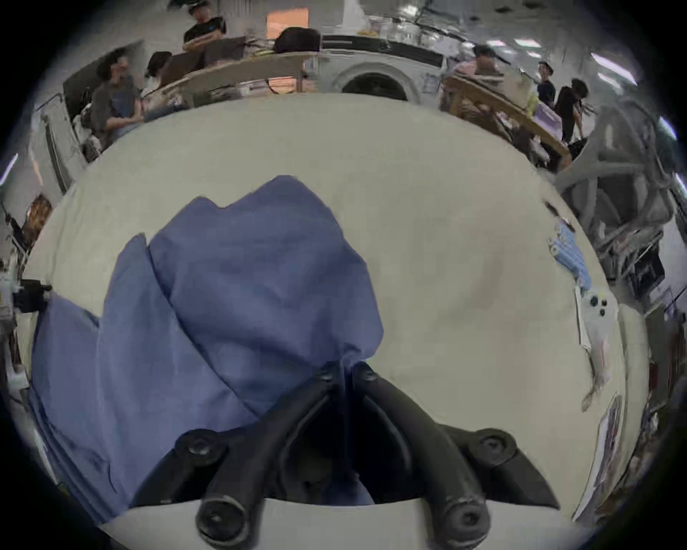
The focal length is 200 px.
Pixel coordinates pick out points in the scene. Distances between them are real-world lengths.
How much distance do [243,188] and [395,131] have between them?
0.945 ft

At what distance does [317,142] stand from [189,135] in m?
0.322

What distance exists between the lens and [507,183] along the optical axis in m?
0.262

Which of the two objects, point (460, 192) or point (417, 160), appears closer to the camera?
point (460, 192)

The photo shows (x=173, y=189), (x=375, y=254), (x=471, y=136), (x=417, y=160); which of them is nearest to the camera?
(x=375, y=254)

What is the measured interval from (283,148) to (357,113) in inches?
9.80

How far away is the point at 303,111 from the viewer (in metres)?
0.347

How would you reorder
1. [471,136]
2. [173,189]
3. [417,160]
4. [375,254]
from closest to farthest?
[375,254], [173,189], [417,160], [471,136]

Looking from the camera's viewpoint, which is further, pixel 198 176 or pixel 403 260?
pixel 198 176

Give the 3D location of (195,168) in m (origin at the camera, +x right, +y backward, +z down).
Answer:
(-0.200, -0.204, -0.146)

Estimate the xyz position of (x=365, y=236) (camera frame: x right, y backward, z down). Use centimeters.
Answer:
(1.7, -15.7, -3.0)

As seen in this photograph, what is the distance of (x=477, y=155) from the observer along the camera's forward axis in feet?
1.003

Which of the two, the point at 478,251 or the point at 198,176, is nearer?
the point at 478,251

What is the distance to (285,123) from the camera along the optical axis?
29.1 centimetres

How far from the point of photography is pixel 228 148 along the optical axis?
9.15 inches

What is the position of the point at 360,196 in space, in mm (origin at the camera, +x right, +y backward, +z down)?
(16, -181, -74)

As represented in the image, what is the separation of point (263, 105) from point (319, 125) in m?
0.292

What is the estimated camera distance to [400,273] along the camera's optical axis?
0.476ft

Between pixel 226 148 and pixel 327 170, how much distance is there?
0.177m

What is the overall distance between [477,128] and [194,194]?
871 millimetres

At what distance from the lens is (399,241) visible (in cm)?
15.8

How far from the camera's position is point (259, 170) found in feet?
0.646

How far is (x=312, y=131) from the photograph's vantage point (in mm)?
268
